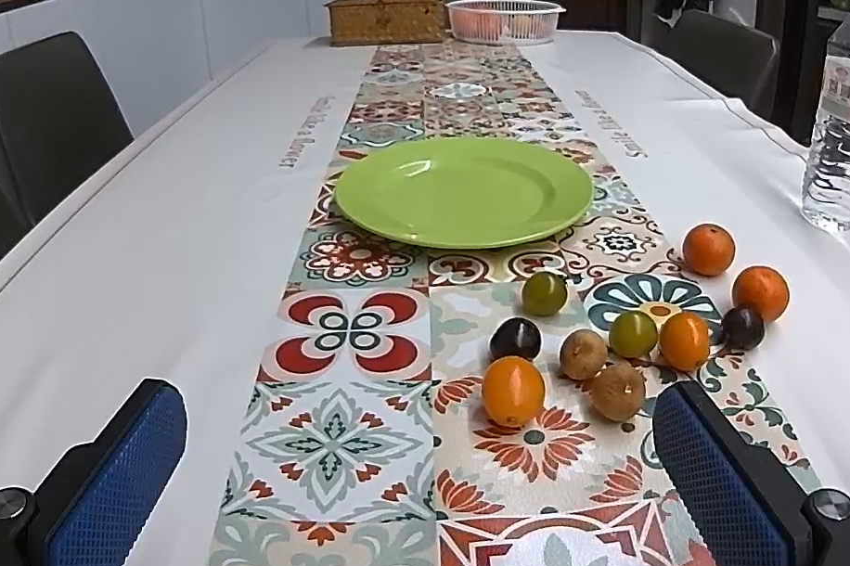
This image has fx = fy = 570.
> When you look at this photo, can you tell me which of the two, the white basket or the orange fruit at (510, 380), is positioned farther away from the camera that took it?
white basket
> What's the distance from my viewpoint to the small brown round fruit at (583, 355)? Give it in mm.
283
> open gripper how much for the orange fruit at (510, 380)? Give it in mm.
30
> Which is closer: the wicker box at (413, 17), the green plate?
green plate
